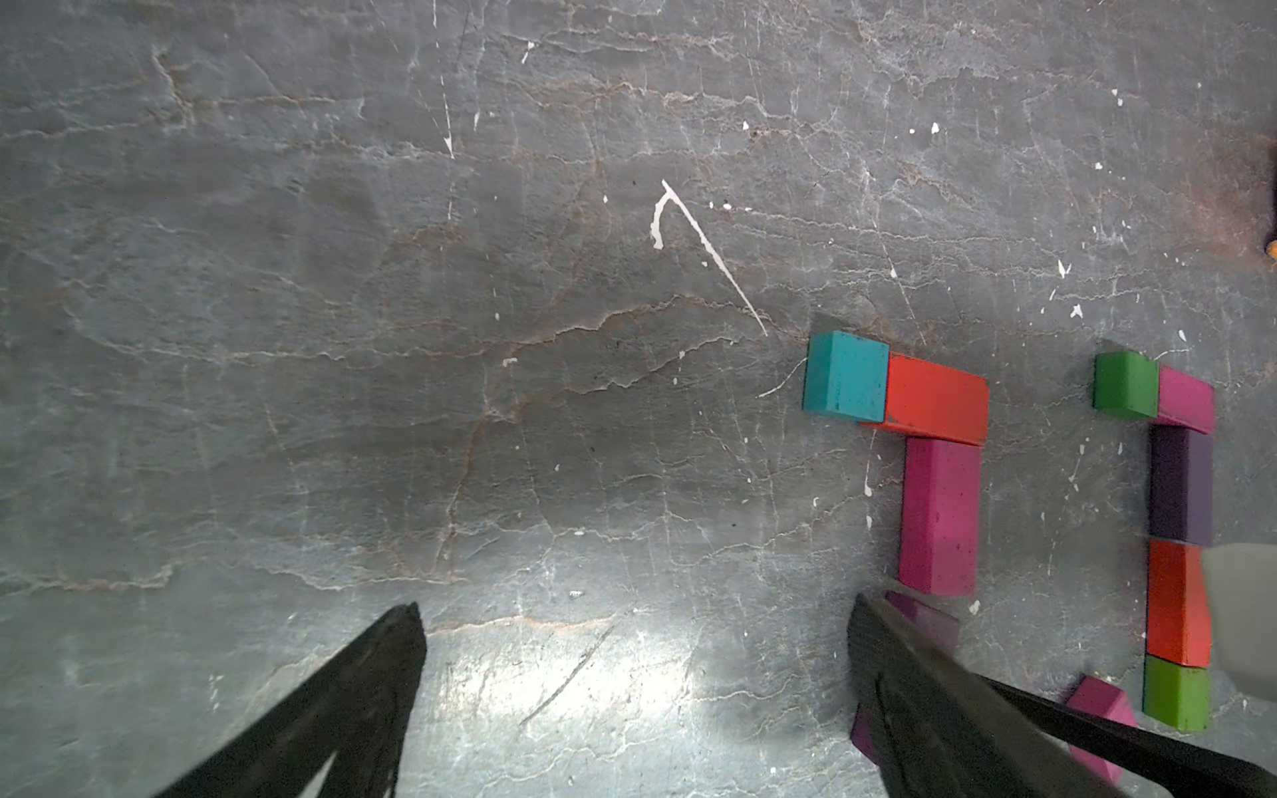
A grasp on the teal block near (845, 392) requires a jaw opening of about 3.3 cm.
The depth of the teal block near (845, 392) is 17.6 cm.
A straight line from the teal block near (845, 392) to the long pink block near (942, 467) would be 5.9 cm long.
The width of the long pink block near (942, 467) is 3.2 cm.
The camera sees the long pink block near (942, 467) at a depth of 19.1 cm.
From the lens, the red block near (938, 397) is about 19.1 cm away.
